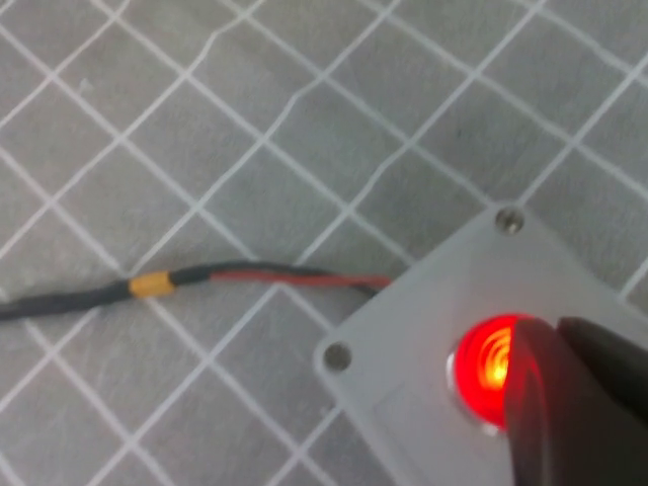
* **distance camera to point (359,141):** 258 mm
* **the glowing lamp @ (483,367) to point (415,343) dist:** 23 mm
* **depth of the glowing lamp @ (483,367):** 140 mm
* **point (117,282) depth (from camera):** 248 mm
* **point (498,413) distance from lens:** 139 mm
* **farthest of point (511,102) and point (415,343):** Point (511,102)
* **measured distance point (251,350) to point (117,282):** 62 mm
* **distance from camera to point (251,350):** 235 mm
